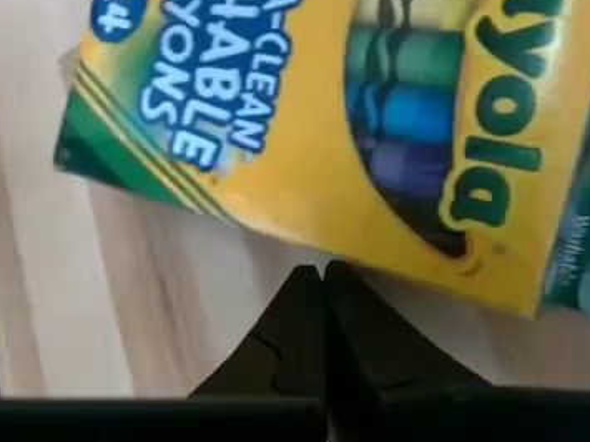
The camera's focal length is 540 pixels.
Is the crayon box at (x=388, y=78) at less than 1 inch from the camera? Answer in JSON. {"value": false}
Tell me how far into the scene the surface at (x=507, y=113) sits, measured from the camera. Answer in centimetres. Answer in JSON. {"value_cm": 8}
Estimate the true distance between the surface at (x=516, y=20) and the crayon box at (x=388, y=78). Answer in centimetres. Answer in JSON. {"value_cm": 2}
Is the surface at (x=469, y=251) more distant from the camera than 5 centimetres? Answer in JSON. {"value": true}
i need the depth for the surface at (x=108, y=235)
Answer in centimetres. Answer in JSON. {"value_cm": 14}
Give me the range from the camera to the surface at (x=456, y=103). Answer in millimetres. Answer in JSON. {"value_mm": 78}
